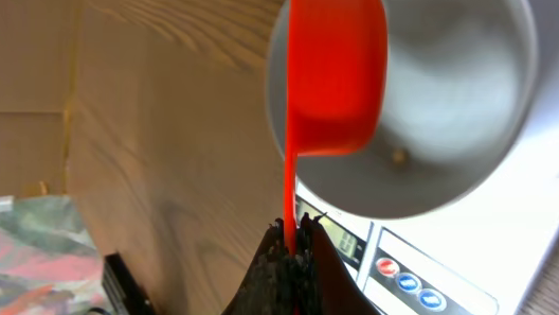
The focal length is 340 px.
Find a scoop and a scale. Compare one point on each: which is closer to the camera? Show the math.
Scoop: at (337, 41), depth ≈ 9.9 cm
Scale: at (445, 264), depth ≈ 18.1 cm
Compare the depths: 9.9 < 18.1
Closer to the camera: scoop
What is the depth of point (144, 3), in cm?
48.8
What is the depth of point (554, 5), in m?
0.13
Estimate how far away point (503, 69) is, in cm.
13.9
